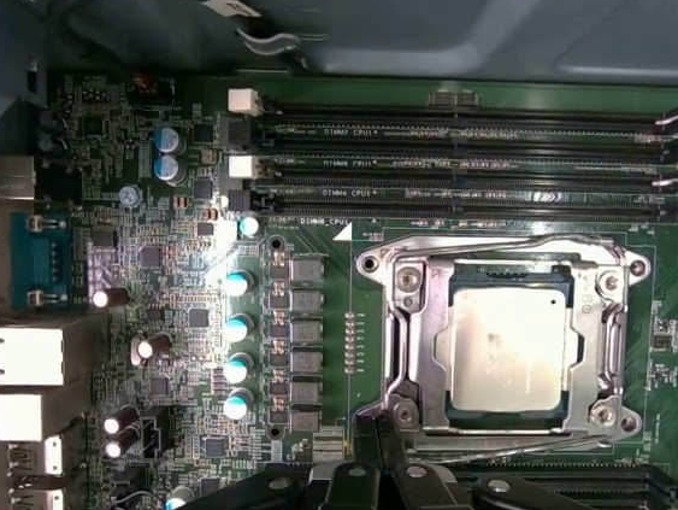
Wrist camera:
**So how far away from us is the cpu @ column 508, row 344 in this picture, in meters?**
Around 0.160 meters.

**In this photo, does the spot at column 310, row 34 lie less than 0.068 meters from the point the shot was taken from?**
No.

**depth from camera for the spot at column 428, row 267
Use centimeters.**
Around 16.0 centimeters.

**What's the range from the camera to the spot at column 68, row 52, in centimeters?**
Around 14.5 centimeters.

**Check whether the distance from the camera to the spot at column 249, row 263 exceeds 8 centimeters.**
Yes.

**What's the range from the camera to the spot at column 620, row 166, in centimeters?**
Around 16.3 centimeters.

